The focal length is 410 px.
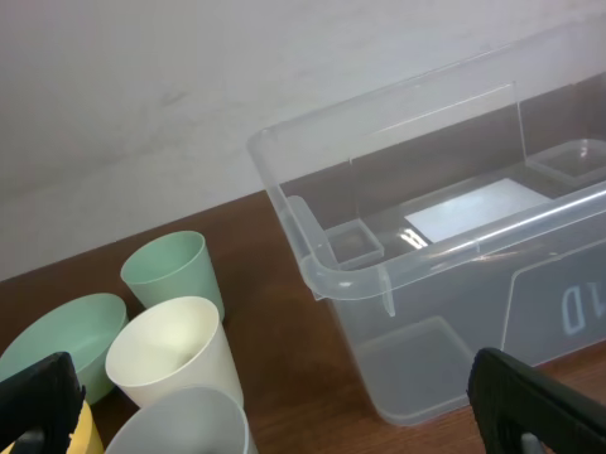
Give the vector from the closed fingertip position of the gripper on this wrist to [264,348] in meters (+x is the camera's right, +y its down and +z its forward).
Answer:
(-0.026, 0.069, 0.251)

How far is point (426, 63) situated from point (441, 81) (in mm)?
207

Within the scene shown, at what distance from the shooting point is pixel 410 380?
0.242 metres

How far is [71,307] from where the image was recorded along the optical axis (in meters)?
0.399

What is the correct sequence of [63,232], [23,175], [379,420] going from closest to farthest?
[379,420] → [23,175] → [63,232]

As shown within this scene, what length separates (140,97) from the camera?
542mm

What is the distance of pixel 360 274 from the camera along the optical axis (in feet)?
0.605

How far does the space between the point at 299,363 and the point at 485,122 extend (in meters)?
0.322

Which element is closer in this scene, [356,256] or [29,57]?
[356,256]

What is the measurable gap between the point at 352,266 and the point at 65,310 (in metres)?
0.291

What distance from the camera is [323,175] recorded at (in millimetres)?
435

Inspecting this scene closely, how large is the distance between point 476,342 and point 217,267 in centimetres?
30.6

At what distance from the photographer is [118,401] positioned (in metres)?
0.333

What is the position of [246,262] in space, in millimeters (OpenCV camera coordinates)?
(-65, 41, 467)

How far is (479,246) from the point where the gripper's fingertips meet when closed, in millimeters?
133

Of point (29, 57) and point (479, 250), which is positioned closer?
point (479, 250)

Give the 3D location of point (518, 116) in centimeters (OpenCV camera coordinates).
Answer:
(23.2, -12.0, 45.5)

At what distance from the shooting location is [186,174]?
59.6 cm

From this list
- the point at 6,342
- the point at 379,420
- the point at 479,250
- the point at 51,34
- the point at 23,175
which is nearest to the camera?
the point at 479,250

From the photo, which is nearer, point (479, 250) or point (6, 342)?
point (479, 250)

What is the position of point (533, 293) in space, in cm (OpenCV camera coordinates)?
(12.6, 3.6, 23.1)

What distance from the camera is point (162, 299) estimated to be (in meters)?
0.325

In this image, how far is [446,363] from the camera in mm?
242

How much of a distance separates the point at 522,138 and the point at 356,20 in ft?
0.869

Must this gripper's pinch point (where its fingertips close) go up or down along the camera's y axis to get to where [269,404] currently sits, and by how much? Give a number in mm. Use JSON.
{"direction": "down", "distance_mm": 96}

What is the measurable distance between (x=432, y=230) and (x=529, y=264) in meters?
0.205

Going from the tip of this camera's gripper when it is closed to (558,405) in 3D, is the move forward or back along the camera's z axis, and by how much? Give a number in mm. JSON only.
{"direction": "back", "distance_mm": 25}
